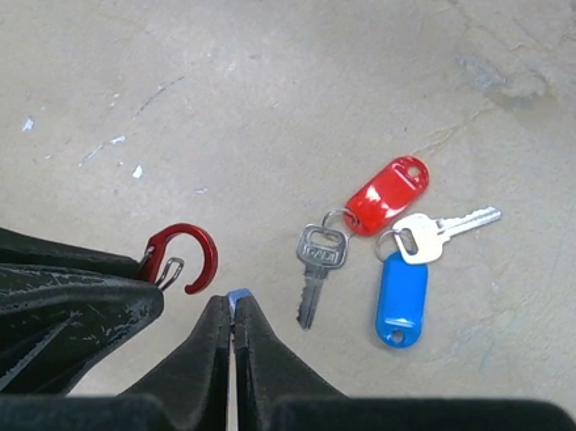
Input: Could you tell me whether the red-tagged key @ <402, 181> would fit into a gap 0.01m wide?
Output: No.
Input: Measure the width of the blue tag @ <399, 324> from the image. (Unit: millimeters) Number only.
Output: 21
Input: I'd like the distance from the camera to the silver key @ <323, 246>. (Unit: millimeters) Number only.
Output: 263
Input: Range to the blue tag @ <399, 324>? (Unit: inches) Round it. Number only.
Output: 10
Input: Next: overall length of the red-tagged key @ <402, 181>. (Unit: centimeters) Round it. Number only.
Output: 5
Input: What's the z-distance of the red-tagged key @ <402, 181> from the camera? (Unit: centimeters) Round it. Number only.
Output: 26
